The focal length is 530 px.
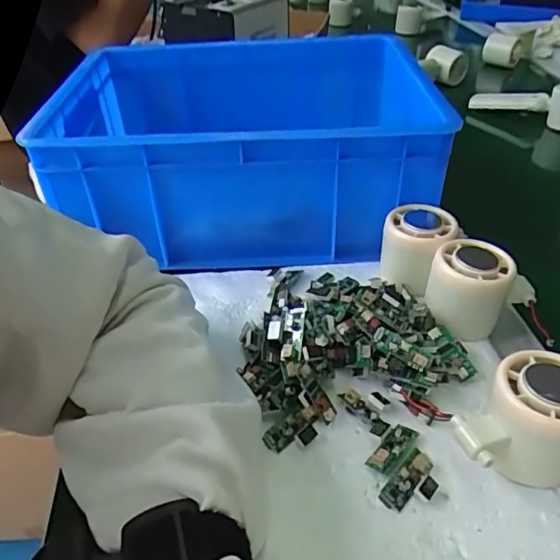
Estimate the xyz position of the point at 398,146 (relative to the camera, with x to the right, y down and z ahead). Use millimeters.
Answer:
(90, -101, 402)

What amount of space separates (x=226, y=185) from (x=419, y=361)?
0.207 meters

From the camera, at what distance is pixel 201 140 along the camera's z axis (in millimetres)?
396

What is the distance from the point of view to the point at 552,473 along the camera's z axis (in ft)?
0.920

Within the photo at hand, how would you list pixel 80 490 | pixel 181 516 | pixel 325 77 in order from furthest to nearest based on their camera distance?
pixel 325 77
pixel 80 490
pixel 181 516

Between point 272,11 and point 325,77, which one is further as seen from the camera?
point 272,11

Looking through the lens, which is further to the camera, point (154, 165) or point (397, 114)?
point (397, 114)

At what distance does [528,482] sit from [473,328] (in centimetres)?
11.8

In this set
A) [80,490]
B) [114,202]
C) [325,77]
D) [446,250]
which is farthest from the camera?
[325,77]

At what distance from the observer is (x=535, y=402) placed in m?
0.272

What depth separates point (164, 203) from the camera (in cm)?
44.2

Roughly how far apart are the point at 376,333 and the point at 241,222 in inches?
6.76

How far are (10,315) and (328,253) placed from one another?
11.22 inches

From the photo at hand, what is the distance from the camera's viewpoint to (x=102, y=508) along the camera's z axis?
0.239m

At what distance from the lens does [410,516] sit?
0.280 m

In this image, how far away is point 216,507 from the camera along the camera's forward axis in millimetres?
218

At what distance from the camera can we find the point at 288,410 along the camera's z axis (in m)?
0.324

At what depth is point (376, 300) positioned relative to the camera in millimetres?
361

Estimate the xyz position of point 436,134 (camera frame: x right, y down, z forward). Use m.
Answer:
(0.118, -0.110, 0.401)

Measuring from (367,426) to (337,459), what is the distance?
0.030m

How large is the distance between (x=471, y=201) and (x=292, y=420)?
1.674 ft

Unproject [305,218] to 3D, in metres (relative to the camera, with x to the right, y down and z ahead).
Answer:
(0.022, -0.053, 0.457)

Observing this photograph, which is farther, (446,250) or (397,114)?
(397,114)
